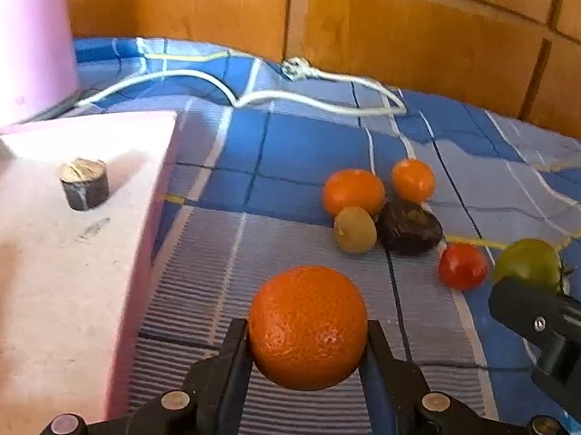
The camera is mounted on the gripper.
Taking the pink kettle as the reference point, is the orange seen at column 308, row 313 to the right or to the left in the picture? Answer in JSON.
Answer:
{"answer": "right"}
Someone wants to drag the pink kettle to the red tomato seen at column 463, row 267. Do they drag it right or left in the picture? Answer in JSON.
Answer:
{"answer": "right"}
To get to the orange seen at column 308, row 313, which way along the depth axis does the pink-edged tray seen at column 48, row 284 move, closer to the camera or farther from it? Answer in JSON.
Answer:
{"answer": "closer"}
